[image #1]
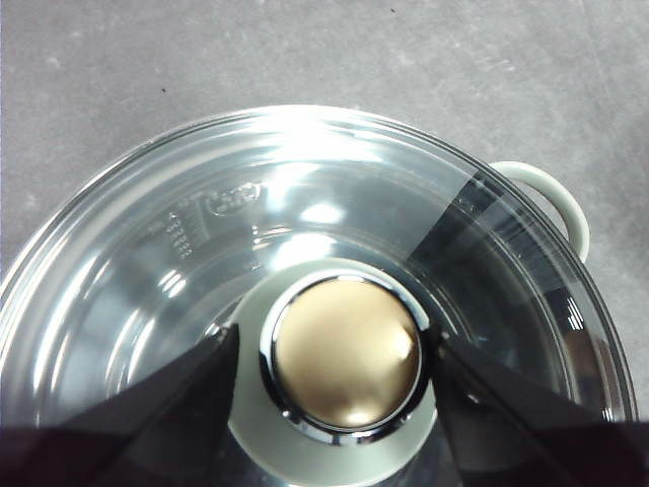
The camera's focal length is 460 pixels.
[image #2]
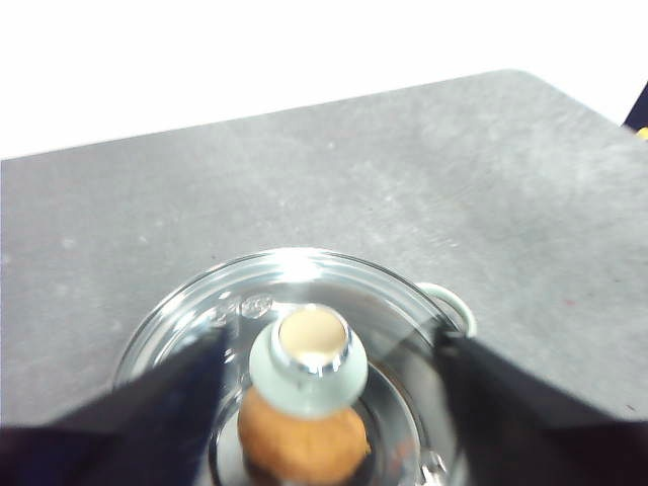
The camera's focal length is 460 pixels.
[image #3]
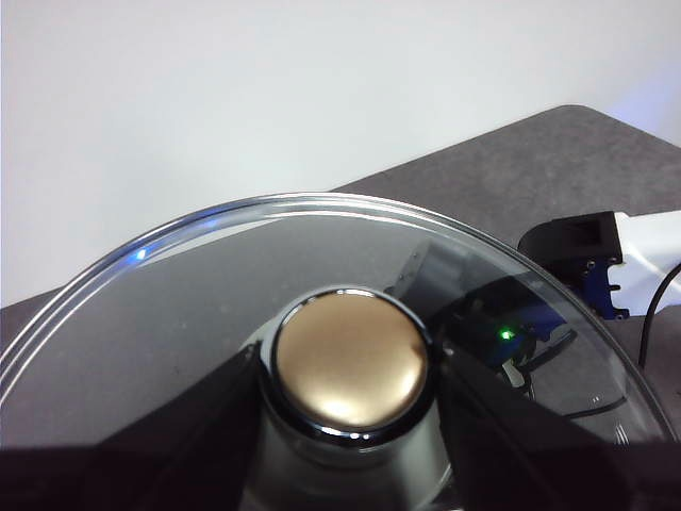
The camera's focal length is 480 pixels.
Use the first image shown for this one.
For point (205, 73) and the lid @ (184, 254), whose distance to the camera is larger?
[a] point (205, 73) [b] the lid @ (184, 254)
a

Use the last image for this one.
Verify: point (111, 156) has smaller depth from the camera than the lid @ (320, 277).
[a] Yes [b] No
b

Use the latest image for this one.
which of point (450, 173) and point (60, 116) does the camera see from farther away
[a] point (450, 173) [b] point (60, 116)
a

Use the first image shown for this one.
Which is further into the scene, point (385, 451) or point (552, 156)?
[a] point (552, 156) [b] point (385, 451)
a

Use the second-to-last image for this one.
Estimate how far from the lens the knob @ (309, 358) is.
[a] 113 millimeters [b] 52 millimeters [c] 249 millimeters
c

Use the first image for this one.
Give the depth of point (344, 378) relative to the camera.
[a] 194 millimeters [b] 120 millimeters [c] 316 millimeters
b

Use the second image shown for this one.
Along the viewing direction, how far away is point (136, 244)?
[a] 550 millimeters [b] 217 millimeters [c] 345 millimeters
a

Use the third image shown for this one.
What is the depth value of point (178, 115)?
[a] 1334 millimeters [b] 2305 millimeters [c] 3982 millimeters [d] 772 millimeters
d

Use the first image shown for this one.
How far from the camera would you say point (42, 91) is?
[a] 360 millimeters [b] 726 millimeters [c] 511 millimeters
a

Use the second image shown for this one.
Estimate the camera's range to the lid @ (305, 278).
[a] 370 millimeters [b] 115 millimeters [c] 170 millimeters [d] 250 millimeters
a

